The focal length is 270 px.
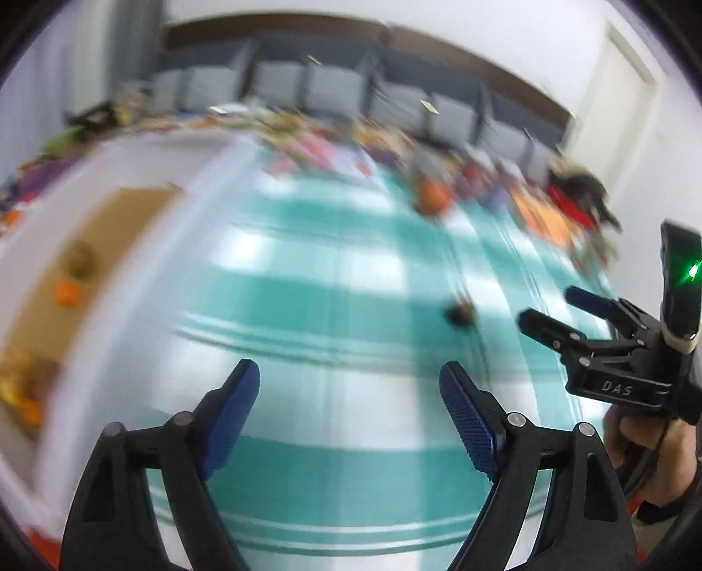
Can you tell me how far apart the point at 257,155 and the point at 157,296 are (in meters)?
0.253

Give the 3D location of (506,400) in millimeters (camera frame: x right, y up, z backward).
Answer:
(177, -123, -246)

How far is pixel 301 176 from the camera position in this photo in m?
0.465

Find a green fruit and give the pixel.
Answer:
(79, 259)

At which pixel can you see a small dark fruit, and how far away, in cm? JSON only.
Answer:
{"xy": [459, 314], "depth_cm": 29.7}

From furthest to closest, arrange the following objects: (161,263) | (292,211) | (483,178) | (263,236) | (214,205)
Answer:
(483,178) > (292,211) > (263,236) > (214,205) > (161,263)

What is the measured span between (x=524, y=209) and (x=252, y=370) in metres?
0.706

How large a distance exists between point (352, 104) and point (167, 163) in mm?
1005

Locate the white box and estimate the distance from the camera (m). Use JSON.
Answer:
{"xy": [131, 272], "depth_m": 0.143}

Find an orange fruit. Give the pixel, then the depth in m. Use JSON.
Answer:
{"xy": [432, 195], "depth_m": 0.420}

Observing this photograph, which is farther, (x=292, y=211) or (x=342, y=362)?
(x=292, y=211)

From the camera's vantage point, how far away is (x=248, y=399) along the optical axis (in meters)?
0.094

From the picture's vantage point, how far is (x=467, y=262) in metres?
0.392

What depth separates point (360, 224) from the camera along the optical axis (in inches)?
15.50

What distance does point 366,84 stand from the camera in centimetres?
99.9

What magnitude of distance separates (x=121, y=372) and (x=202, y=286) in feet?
0.479

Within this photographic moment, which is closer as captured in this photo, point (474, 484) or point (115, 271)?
point (474, 484)

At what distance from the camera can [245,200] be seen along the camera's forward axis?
33.2 cm

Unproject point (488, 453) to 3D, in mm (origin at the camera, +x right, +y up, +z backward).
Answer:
(42, -49, -62)

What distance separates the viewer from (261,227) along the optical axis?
0.349m

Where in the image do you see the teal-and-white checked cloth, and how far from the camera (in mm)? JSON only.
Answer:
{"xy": [333, 281], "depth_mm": 310}

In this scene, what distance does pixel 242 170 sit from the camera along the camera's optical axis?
293mm
